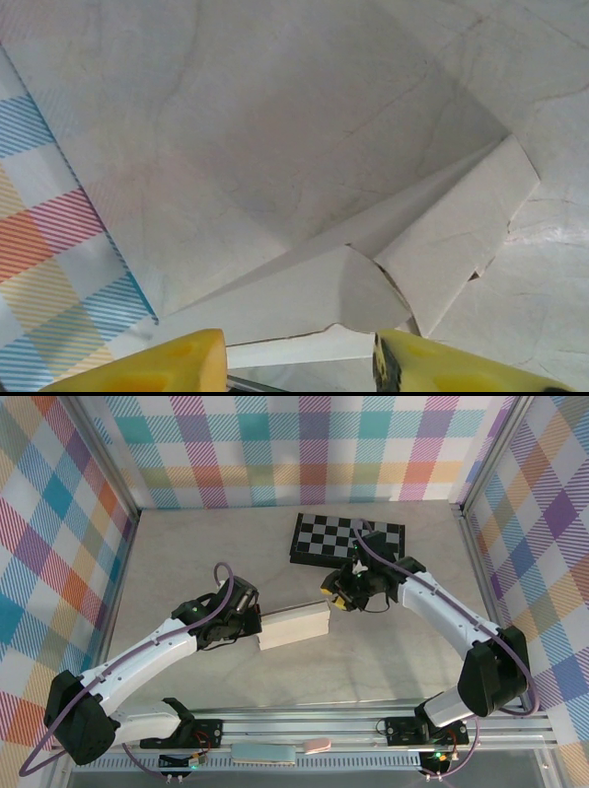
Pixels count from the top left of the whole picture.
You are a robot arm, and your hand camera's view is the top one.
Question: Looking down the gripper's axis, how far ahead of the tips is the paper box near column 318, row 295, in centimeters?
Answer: around 4.3 centimeters

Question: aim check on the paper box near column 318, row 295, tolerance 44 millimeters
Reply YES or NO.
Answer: YES

